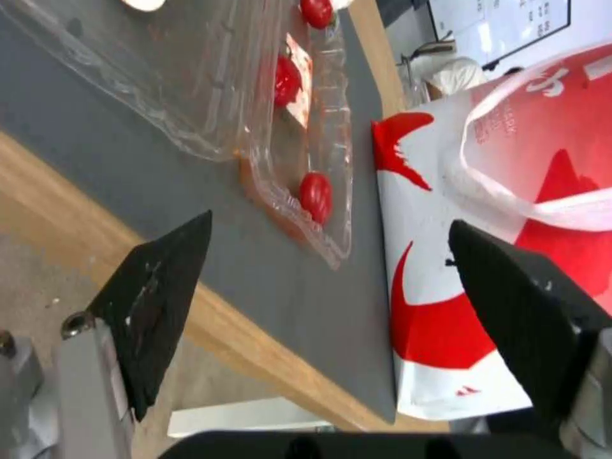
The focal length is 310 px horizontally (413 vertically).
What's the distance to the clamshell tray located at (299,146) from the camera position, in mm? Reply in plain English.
Depth: 230 millimeters.
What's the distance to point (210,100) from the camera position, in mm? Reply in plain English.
Depth: 159 millimeters.
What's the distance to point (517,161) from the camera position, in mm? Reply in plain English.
Depth: 279 millimeters.
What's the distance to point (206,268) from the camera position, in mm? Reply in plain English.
Depth: 139 millimeters.
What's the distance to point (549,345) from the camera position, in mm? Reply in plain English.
Depth: 79 millimeters.
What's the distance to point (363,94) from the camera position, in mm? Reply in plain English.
Depth: 433 millimeters.
